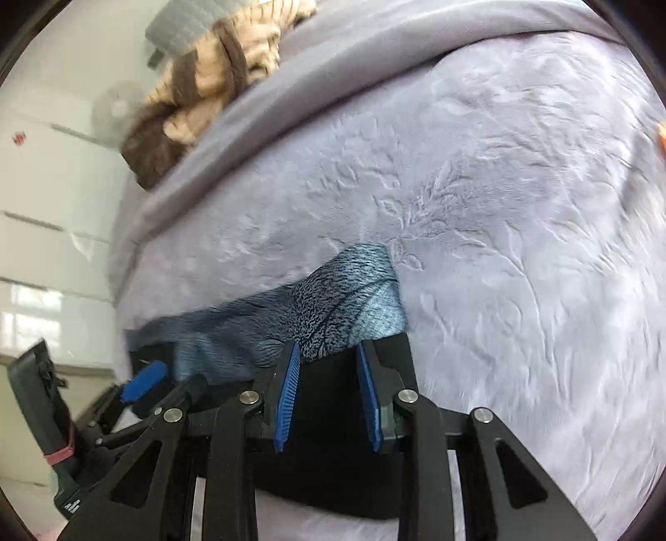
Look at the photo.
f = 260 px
Operator: Need the closer of the surface at (173,418) and the surface at (298,251) to the camera.
Robot: the surface at (173,418)
Operator: How far is the surface at (133,243) from where the picture was taken? [m]
Robot: 0.418 meters
Operator: What's the range from the camera to the surface at (319,127)? [m]
Robot: 0.217 meters
